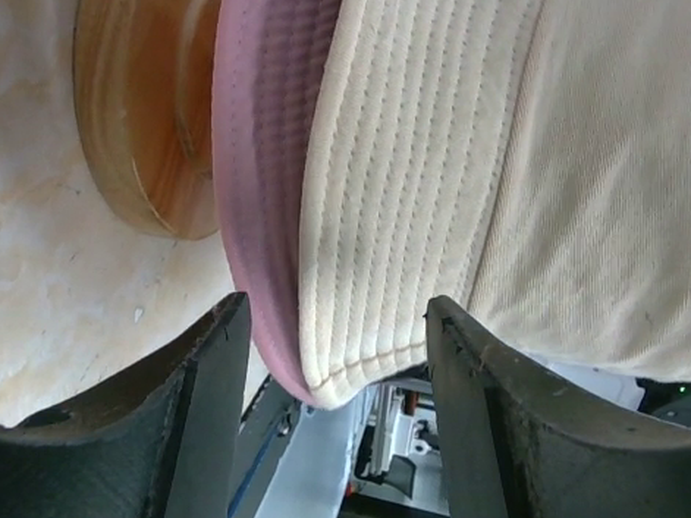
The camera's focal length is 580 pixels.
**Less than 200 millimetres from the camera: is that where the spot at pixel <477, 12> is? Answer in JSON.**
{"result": true}

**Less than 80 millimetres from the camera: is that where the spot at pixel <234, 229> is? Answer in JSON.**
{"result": false}

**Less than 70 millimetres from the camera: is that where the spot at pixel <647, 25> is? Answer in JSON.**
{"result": false}

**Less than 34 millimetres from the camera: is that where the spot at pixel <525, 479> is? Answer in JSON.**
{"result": false}

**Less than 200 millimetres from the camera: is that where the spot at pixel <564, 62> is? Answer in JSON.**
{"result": true}

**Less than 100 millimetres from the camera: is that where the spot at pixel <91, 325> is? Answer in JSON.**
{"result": false}

